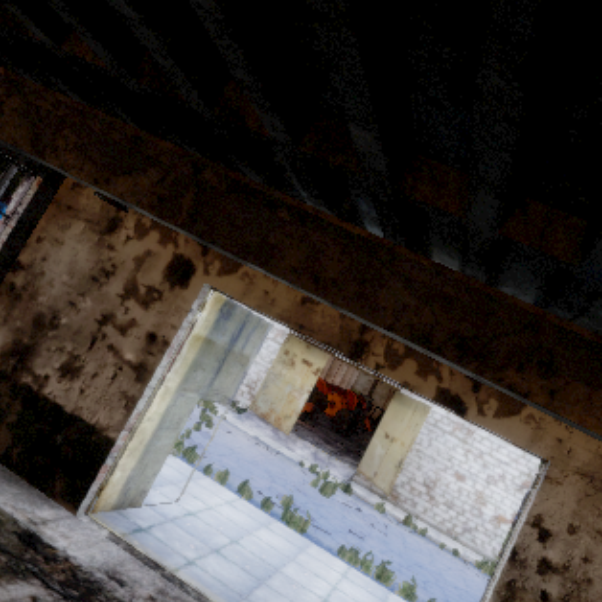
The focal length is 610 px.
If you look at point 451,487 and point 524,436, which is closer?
point 524,436

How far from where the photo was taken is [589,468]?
7.83 metres

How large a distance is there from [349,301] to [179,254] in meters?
6.95

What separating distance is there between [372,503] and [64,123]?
70.1 feet

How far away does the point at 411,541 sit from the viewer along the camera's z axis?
20.3m

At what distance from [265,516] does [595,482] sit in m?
8.69

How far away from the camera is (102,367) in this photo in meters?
9.72

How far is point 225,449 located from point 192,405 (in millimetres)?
9051

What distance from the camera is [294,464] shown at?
2305 cm

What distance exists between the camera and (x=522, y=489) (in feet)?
82.3

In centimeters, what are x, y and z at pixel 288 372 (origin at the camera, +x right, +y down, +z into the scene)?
(-50, 321, 2783)

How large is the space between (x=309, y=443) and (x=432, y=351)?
25.1 metres

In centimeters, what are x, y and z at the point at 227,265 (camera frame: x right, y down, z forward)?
(-113, -56, 959)

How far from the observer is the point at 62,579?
7.50 meters

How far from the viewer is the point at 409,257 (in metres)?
3.06

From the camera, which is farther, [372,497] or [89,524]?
[372,497]

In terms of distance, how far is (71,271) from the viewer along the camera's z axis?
10216 mm

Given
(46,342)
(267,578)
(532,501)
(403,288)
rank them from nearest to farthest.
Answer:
(403,288)
(532,501)
(46,342)
(267,578)

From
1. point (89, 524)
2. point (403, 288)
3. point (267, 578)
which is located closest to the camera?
point (403, 288)

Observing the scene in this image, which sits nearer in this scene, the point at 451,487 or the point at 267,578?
the point at 267,578

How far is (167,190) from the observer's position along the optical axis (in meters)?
3.61

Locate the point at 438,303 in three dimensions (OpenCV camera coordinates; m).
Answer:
(0.70, 0.01, 3.08)

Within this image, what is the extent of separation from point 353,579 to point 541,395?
11821 millimetres
